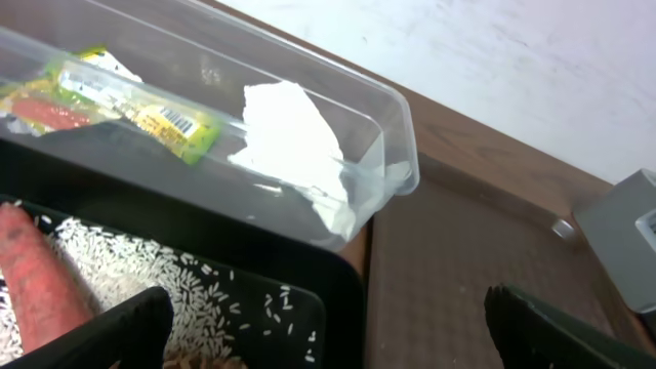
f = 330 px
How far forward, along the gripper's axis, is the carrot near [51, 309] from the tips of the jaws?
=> The carrot near [51, 309] is 1.6 inches ahead.
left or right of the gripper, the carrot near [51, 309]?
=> Left!
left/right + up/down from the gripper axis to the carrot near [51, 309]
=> It's 5.0 inches to the left and 1.8 inches down.
